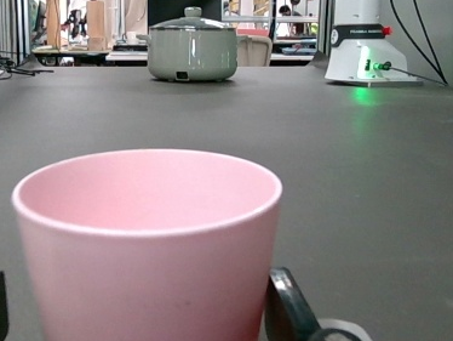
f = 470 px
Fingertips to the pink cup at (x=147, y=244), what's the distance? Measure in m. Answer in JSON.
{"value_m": 0.072}
